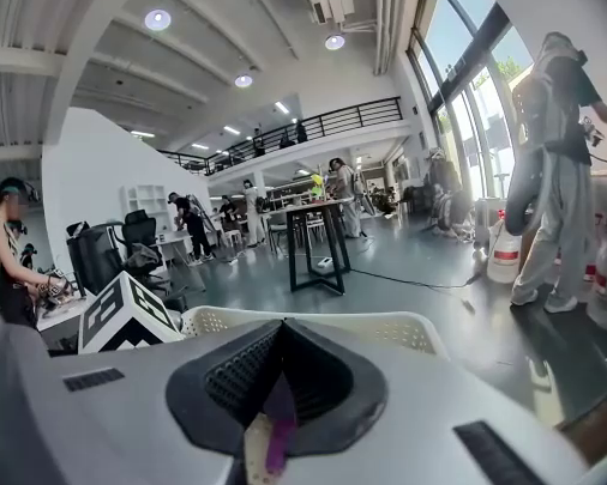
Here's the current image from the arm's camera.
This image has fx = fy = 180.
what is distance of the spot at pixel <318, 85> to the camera 4692mm.
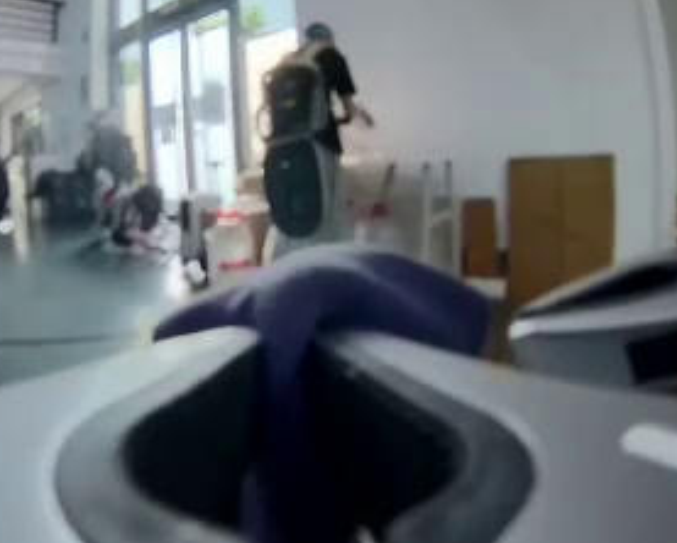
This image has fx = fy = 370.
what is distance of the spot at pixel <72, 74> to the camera 3857mm.
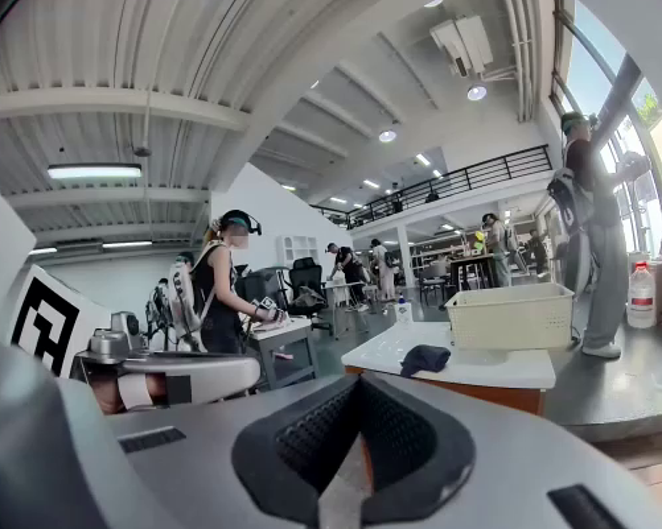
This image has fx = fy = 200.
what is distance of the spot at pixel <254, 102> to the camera 1720mm.
